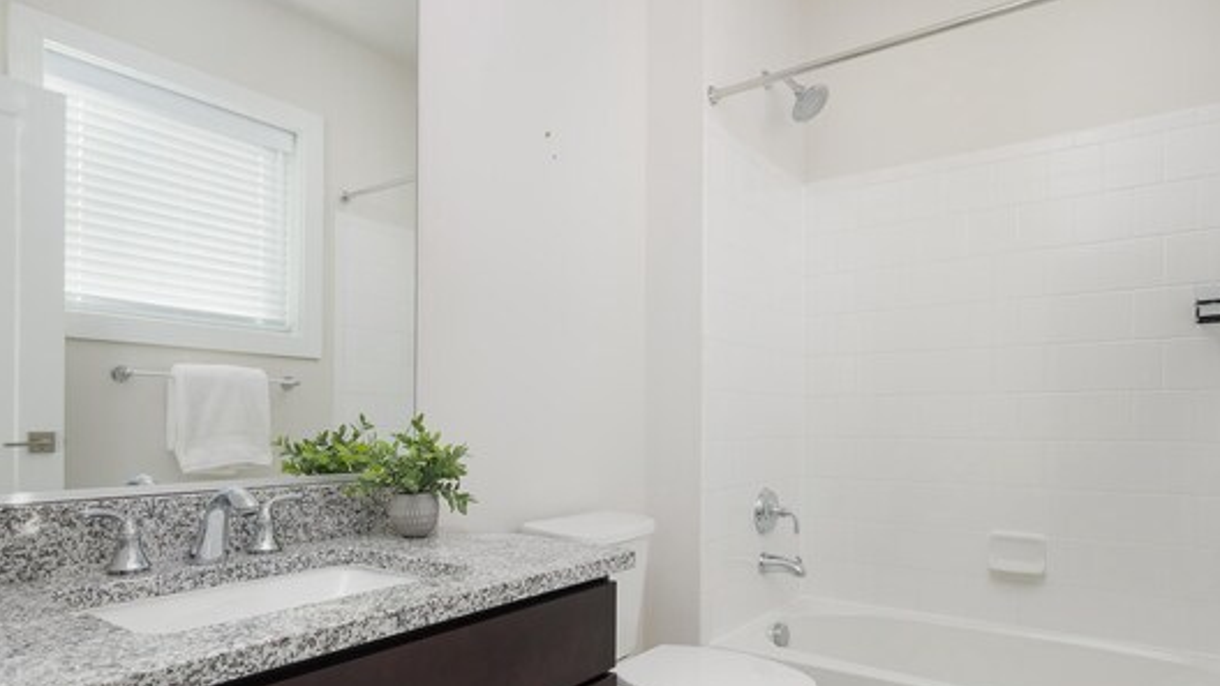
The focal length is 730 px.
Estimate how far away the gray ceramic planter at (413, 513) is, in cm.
136.4
